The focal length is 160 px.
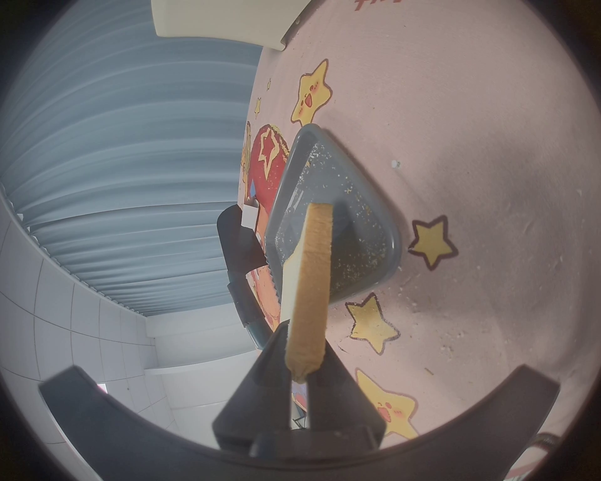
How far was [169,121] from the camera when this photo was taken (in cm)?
54.7

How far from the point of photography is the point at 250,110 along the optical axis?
0.294 metres

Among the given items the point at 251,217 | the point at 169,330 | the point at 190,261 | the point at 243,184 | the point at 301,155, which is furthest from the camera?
the point at 169,330

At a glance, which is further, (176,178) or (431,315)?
(176,178)

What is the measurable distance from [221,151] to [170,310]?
351.1cm

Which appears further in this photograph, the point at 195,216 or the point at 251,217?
the point at 195,216

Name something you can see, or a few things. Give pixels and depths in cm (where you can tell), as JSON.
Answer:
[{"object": "tray", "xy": [357, 251], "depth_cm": 8.7}, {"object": "bread", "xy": [309, 281]}]

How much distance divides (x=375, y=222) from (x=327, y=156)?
53mm

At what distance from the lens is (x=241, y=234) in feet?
0.920

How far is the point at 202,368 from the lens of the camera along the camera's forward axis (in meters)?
2.368

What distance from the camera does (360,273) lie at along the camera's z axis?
3.39 inches

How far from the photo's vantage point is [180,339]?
2.683 m

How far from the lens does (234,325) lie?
324.5cm

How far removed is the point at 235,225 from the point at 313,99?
24.2 cm

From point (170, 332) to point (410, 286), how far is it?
4.339m

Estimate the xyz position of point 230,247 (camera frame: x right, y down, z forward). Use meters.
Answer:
(-0.113, 0.013, 0.252)

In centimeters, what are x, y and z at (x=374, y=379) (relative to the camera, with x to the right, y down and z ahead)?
(4.9, 9.2, 8.1)

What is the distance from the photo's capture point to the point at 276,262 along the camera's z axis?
195 millimetres
